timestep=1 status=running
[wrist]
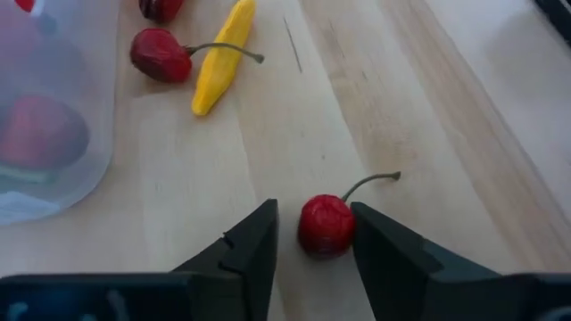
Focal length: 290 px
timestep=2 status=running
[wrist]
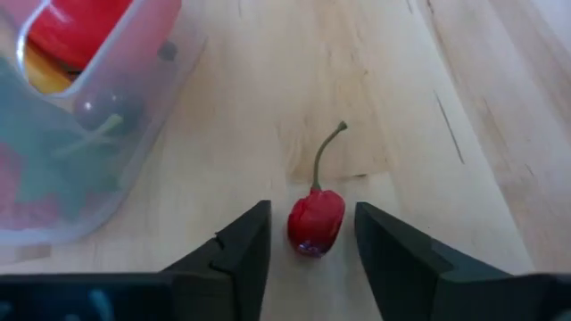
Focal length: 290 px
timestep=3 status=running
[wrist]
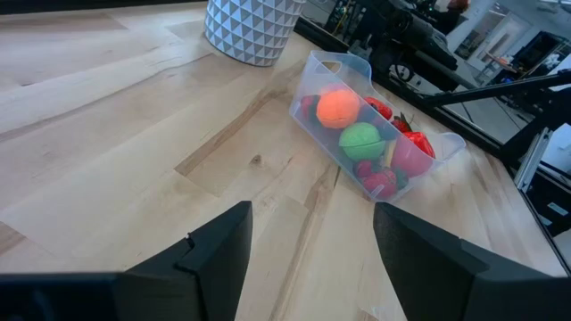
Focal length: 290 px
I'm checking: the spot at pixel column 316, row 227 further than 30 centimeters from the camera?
No
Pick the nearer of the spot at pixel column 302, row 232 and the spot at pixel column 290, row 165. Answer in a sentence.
The closer one is the spot at pixel column 302, row 232.
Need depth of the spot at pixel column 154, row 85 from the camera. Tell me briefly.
Roughly 24.3 centimeters.
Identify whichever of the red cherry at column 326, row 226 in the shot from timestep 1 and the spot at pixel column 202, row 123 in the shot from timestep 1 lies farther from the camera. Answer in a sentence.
It would be the spot at pixel column 202, row 123 in the shot from timestep 1.
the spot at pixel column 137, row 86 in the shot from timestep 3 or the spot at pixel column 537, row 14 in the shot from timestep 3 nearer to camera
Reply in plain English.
Should be the spot at pixel column 137, row 86 in the shot from timestep 3.
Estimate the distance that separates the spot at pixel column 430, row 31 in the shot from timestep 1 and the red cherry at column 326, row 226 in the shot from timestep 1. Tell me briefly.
About 13.0 centimeters apart.
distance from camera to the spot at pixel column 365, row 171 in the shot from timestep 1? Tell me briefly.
Around 12.2 centimeters.
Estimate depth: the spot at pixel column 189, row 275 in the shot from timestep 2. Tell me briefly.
Maybe 3.8 centimeters.
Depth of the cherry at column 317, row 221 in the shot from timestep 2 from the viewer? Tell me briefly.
Somewhere near 9.6 centimeters.
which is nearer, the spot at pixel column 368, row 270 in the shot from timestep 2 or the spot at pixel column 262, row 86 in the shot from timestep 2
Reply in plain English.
The spot at pixel column 368, row 270 in the shot from timestep 2, I think.
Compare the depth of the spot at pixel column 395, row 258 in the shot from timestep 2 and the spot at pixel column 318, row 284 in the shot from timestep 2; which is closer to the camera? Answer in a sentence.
It's the spot at pixel column 395, row 258 in the shot from timestep 2.
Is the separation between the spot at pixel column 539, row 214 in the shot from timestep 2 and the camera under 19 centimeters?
Yes
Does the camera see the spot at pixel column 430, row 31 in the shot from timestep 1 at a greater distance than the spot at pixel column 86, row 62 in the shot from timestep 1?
Yes
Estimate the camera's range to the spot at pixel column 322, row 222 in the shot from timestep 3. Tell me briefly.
Roughly 22.0 centimeters from the viewpoint.
